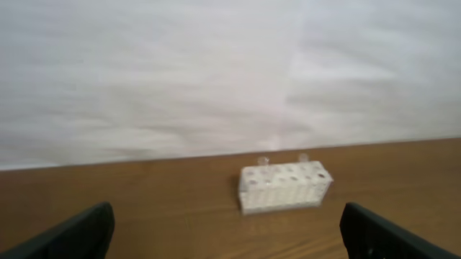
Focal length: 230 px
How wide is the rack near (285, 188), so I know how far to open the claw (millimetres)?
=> 102 mm
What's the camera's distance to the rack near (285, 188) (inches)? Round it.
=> 18 in
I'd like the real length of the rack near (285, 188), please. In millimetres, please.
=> 195 mm
